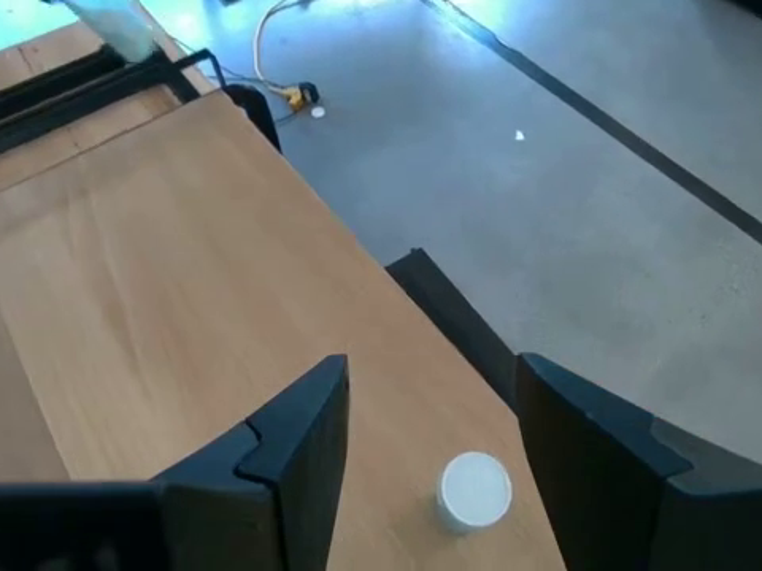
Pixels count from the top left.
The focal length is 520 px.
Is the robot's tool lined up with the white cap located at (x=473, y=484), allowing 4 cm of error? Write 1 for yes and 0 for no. 0
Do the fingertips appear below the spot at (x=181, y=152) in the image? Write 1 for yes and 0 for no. 1
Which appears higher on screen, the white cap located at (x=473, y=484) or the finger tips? the finger tips
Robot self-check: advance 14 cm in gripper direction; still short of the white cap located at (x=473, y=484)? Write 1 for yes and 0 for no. 0
